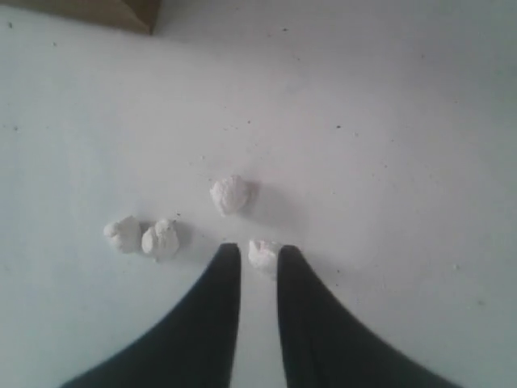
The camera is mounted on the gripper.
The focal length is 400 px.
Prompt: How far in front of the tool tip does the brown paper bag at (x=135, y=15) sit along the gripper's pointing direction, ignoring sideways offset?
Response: The brown paper bag lies ahead of the gripper tips, along the gripper axis, by 11.9 cm.

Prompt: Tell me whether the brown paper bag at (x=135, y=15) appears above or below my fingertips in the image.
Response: The brown paper bag at (x=135, y=15) appears above the fingertips in the image.

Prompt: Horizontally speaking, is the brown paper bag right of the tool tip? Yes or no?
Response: No

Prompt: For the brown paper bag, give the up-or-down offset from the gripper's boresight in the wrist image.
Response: In the gripper frame, the vertical correction needed to align with the brown paper bag is 7.7 cm up.

